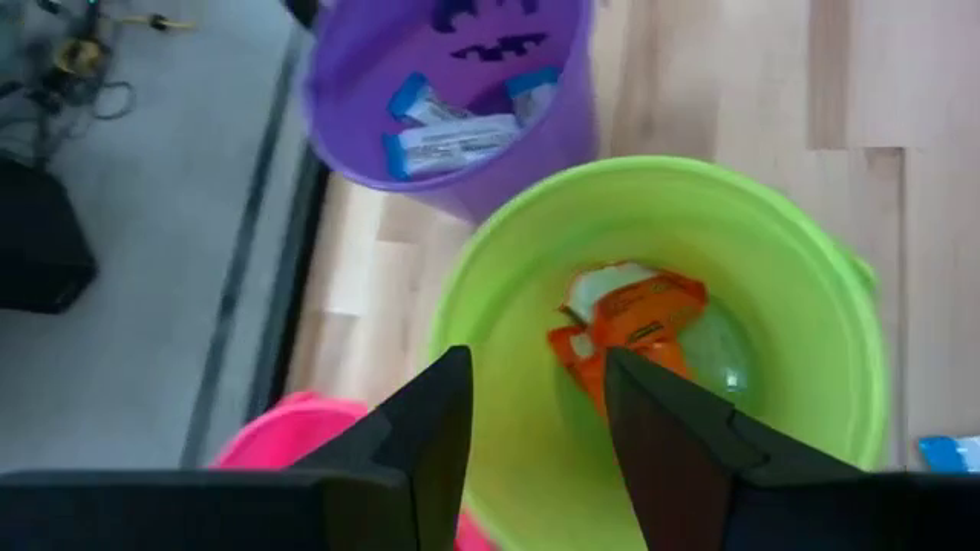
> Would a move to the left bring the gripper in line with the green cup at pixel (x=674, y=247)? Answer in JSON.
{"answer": false}
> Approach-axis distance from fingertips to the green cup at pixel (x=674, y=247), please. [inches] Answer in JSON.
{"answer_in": 4.9}
